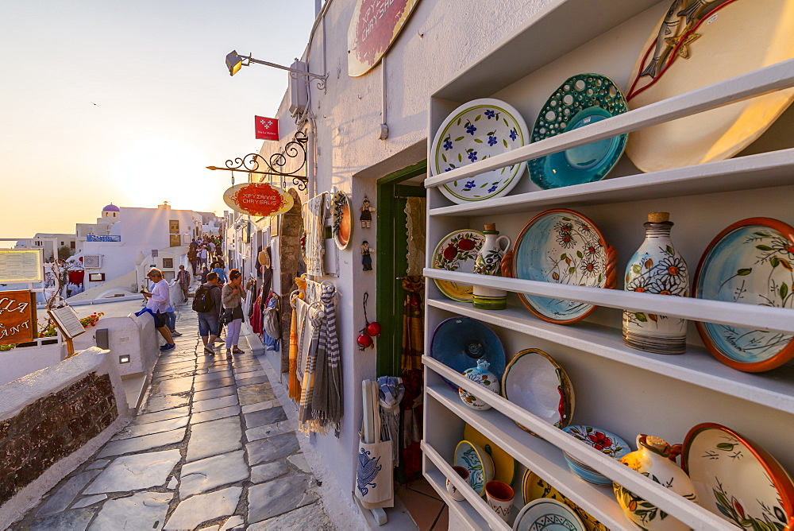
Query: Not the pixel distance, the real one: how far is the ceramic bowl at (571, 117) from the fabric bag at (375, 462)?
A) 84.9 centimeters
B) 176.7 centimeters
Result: B) 176.7 centimeters
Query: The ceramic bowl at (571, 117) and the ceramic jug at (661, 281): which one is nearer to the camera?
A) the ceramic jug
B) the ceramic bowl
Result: A) the ceramic jug
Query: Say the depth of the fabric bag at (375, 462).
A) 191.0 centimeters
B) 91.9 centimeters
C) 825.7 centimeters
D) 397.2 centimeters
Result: A) 191.0 centimeters
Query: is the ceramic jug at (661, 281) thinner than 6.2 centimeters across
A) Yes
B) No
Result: B) No
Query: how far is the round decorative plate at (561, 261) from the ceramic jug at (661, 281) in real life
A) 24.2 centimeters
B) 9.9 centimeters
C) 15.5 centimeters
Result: A) 24.2 centimeters
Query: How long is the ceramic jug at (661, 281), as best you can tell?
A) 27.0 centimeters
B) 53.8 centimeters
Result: A) 27.0 centimeters
